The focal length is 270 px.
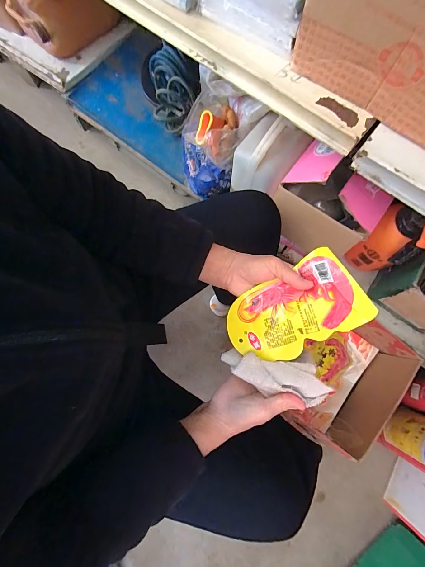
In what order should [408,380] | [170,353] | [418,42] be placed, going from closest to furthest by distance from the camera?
[418,42]
[408,380]
[170,353]

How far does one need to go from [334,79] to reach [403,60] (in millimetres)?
100

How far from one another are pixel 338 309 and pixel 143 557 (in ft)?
2.939

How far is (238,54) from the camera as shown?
459mm

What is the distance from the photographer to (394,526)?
0.767 metres

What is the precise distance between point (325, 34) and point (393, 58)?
4.00 inches

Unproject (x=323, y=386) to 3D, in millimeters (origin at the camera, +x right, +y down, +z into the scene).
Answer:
(136, 125, 329)

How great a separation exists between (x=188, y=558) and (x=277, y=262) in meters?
0.931

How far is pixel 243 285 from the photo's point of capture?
371 mm

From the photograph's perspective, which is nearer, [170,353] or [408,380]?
[408,380]

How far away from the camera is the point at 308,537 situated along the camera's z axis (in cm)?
78.2

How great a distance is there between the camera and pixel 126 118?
0.873m

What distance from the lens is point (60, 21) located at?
0.866m

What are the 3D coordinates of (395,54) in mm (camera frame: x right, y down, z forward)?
(247, -309, 365)

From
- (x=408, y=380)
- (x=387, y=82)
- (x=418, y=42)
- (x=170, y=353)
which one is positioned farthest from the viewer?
(x=170, y=353)

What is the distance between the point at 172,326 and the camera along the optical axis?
90.8 cm

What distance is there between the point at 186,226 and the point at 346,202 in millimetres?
333

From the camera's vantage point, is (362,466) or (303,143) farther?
(362,466)

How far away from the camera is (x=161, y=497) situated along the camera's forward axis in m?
0.333

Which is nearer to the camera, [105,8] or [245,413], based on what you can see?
[245,413]

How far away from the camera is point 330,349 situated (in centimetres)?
73.1

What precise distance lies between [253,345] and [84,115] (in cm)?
99.5

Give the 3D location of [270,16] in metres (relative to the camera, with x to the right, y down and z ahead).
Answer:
(0.090, -0.413, 0.419)
